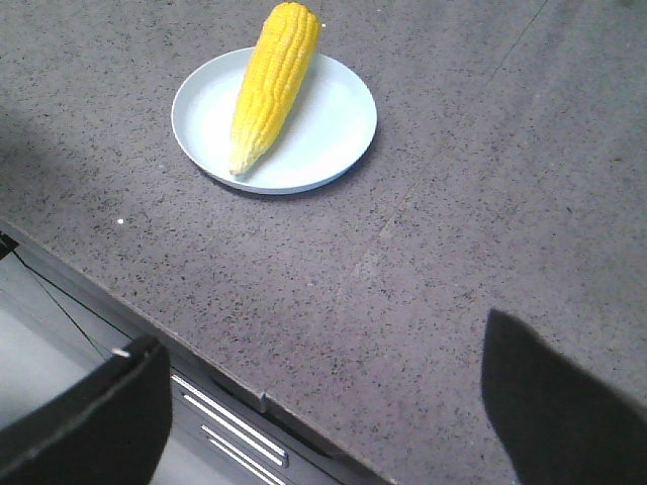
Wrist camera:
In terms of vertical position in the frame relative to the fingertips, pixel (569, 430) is further down.
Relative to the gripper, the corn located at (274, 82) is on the left.
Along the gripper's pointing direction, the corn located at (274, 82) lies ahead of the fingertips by 34.7 centimeters.
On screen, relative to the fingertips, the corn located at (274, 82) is higher.
